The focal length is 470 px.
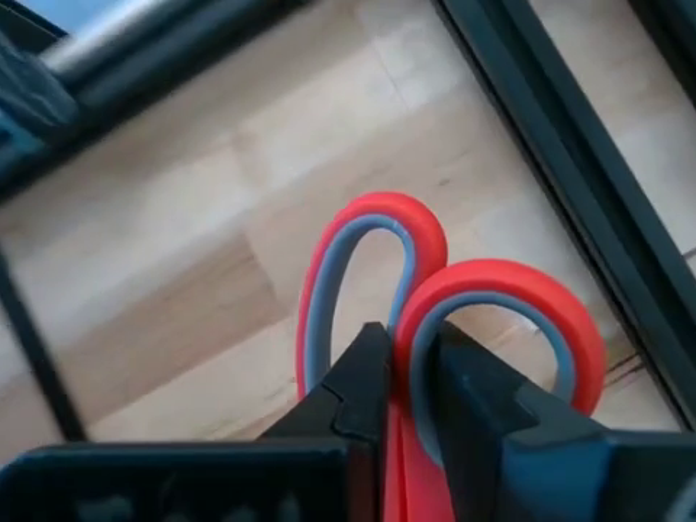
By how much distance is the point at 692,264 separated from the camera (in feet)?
0.501

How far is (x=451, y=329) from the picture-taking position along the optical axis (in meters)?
0.099

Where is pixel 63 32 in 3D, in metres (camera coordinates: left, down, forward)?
(0.111, -0.089, 0.186)

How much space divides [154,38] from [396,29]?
8.9cm

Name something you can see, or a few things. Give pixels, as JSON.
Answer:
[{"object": "red-handled scissors", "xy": [451, 313]}]

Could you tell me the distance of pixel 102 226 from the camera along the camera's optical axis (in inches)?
7.68

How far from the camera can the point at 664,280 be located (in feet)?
0.469

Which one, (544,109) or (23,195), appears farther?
(23,195)

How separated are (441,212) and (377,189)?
25 mm

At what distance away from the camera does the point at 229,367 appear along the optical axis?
7.28 inches

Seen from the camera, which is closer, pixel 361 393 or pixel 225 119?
pixel 361 393

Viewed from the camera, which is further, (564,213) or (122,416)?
(122,416)

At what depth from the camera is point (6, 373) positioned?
0.661 feet

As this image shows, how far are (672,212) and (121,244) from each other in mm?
206

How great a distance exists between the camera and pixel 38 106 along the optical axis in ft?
0.549

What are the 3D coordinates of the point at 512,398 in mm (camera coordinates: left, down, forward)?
(-24, 20, 68)

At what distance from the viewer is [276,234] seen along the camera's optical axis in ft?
0.599

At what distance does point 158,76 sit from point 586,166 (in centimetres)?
15.7
